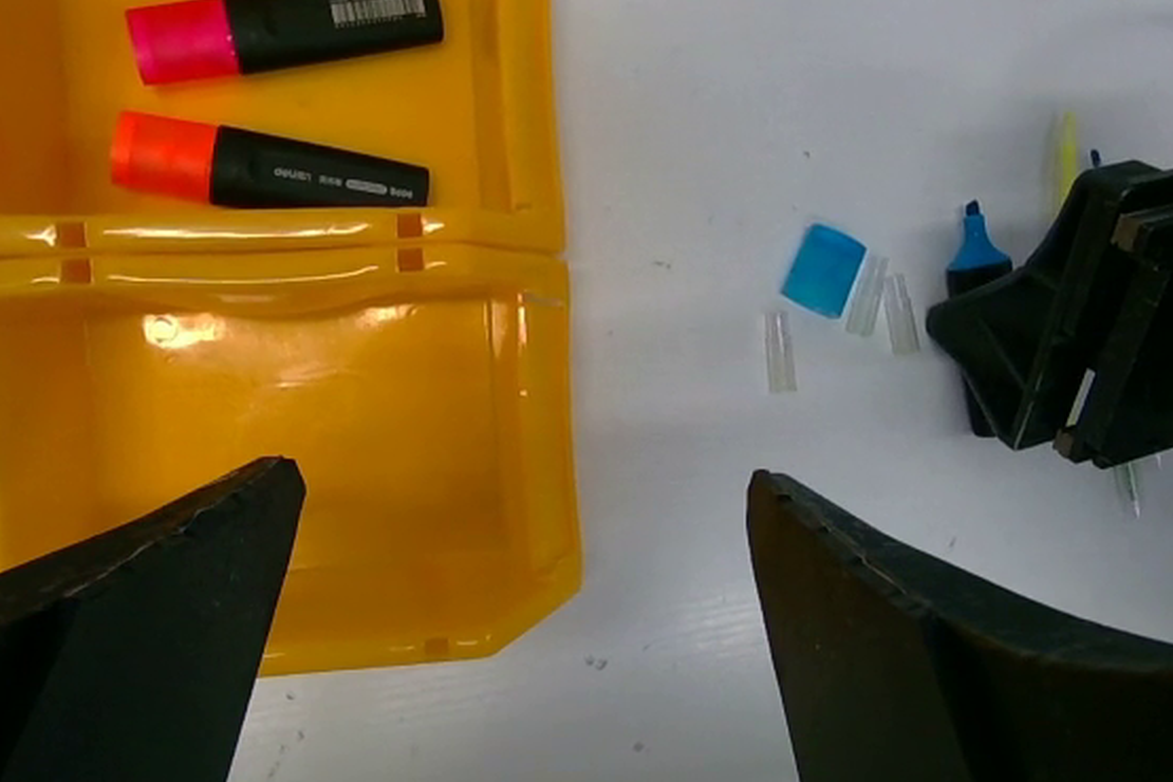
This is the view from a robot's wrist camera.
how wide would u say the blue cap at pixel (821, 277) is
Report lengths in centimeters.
2.5 cm

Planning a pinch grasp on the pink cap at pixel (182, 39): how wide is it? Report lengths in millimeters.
32 mm

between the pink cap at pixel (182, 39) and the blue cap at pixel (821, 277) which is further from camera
the blue cap

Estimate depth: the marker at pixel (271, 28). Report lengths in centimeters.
28.0 cm

